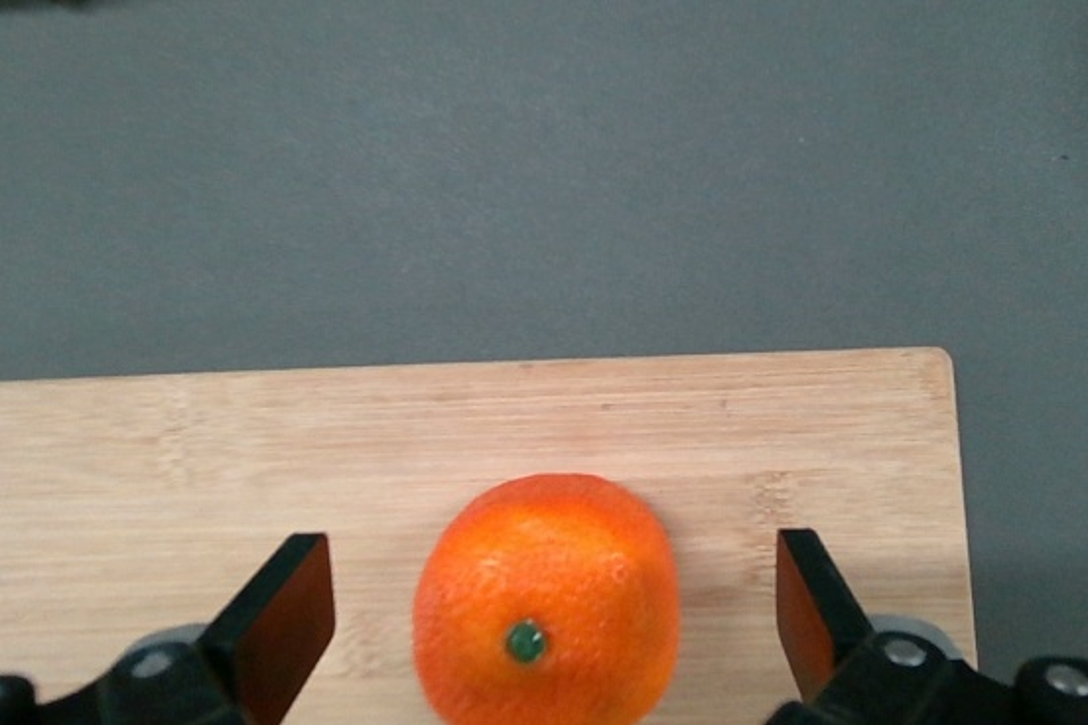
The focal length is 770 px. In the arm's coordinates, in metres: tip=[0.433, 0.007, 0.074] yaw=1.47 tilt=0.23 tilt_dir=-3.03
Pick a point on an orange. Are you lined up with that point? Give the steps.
Orange: pixel (548, 611)
Going straight down, the gripper lands at: (562, 569)
Error right in the image: about -0.003 m
Error up in the image: about -0.009 m
Image right, in the arm's axes = (cos(yaw), sin(yaw)) = (cos(1.47), sin(1.47)) = (0.101, 0.995)
Image up, in the arm's axes = (-sin(yaw), cos(yaw)) = (-0.995, 0.101)
Move = error right * image right + error up * image up = -0.003 * (0.101, 0.995) + (-0.009) * (-0.995, 0.101) = (0.009, -0.004) m
Goal = tip + move = (0.433, 0.007) + (0.009, -0.004) = (0.442, 0.003) m
Distance to move = sqrt(0.009^2 + (-0.004)^2) = 0.010 m
Lined up (within 0.02 m)? 0.010 < 0.02, so yes
